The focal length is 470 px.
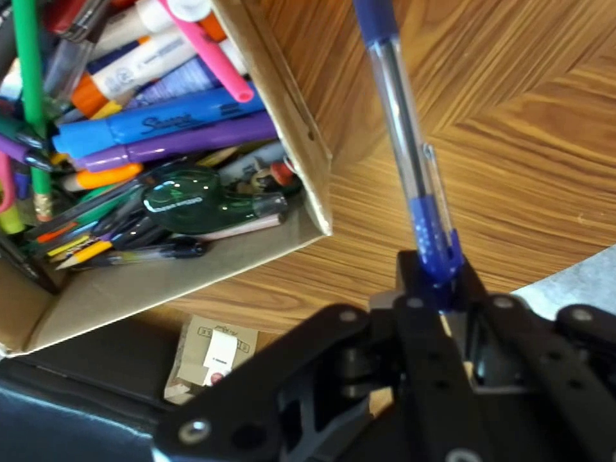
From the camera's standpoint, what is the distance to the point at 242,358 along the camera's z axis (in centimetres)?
144.4

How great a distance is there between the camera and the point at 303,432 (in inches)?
4.05

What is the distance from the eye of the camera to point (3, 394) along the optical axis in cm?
125.8

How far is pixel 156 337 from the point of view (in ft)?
5.284

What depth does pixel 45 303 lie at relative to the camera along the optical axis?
1.147 ft

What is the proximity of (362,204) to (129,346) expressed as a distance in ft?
4.398

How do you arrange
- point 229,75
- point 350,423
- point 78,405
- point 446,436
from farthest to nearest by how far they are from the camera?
1. point 78,405
2. point 229,75
3. point 350,423
4. point 446,436

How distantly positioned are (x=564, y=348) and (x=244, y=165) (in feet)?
0.820

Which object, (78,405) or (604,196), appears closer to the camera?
(604,196)

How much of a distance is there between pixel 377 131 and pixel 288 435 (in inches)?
11.06

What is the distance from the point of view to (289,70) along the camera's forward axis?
1.058ft

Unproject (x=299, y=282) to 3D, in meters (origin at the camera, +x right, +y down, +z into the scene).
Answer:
(-0.007, 0.046, 0.423)

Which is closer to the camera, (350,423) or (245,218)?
(350,423)

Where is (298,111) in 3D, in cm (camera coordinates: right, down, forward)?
(-0.6, -7.3, 29.2)

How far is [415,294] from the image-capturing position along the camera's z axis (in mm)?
133

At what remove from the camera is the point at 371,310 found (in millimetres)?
132

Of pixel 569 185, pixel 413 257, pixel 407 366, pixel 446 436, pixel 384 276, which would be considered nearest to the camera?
pixel 446 436

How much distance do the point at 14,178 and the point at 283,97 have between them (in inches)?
6.98

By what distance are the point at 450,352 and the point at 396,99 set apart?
8.7 centimetres

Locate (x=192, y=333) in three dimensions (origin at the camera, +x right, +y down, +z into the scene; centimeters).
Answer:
(-34.1, 30.8, 143.9)

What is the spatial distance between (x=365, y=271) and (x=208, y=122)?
19.6 centimetres

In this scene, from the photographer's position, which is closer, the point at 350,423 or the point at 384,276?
the point at 350,423

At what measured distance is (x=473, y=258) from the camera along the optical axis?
1.335 ft
